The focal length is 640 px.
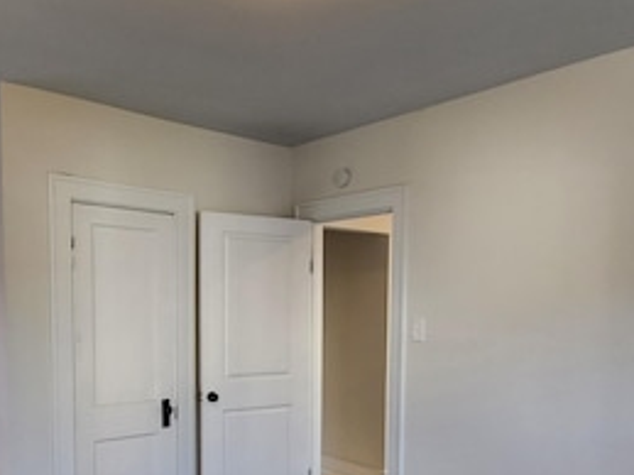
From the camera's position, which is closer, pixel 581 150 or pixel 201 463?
pixel 581 150

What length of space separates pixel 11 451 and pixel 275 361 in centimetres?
165

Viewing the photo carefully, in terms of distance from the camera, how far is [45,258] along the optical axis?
342cm

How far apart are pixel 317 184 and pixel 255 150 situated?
468mm

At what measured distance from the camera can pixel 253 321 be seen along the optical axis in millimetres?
4108

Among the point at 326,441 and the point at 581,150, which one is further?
the point at 326,441

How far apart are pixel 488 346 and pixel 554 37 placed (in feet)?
4.67

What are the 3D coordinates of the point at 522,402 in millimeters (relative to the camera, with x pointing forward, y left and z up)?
(3005, -1001, -822)

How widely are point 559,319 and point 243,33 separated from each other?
6.11 ft

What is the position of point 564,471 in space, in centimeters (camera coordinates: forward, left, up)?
(279, -114, -109)

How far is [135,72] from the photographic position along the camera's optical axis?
3227 mm

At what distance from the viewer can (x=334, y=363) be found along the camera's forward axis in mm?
5696

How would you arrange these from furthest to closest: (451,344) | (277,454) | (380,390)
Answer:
(380,390) → (277,454) → (451,344)

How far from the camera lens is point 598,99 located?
9.55 ft

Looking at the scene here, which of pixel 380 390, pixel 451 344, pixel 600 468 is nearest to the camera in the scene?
pixel 600 468

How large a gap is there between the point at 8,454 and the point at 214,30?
7.80 ft

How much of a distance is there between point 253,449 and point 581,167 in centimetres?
256

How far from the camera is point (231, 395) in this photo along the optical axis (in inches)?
156

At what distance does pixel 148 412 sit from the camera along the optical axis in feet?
12.2

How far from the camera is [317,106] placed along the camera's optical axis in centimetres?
369

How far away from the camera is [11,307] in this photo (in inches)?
130

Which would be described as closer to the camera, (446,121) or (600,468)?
(600,468)

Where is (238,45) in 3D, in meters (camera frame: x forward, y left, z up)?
(2.89, 0.33, 0.78)
